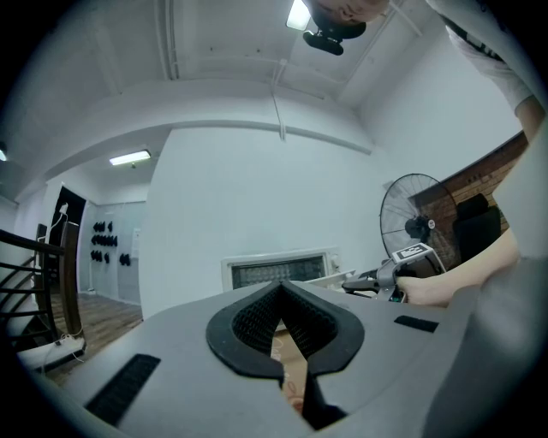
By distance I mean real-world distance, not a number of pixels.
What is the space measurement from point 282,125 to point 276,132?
0.082 metres

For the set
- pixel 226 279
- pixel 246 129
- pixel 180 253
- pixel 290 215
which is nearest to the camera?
pixel 226 279

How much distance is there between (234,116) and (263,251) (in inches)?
46.95

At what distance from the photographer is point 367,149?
139.3 cm

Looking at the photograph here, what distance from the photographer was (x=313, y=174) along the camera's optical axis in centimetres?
104.4

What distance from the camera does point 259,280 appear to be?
576 millimetres

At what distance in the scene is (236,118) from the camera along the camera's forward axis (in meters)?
0.975

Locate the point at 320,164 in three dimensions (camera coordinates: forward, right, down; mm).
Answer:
(1108, 397, -484)

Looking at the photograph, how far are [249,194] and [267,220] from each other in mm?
212

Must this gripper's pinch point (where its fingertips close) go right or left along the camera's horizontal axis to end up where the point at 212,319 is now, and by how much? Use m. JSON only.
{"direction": "left", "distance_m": 0.041}

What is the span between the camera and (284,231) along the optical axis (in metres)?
0.832

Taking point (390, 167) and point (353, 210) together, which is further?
point (390, 167)

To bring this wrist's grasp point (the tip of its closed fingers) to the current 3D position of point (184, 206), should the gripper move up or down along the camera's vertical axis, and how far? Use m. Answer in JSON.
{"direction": "up", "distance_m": 0.121}

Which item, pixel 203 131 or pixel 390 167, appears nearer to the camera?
pixel 203 131

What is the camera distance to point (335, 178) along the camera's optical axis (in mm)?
1103

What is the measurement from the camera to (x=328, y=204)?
98.7cm

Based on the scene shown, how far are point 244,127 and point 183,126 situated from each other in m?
0.566

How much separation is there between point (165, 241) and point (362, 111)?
297.5 centimetres

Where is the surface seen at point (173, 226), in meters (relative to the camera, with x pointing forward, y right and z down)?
(0.663, -0.632, 0.055)

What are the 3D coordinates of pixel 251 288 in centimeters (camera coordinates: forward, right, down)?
(9.4, -2.1, 5.7)

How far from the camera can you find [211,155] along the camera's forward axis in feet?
2.836

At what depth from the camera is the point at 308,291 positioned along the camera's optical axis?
8.7 cm

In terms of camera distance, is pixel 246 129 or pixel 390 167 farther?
pixel 390 167

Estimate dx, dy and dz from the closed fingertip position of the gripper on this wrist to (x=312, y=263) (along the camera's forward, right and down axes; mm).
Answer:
(388, 136, 136)

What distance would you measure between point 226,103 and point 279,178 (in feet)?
3.414

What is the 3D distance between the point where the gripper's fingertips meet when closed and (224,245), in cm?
69.1

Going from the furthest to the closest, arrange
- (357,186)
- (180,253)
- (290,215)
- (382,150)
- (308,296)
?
(382,150) > (357,186) > (290,215) > (180,253) > (308,296)
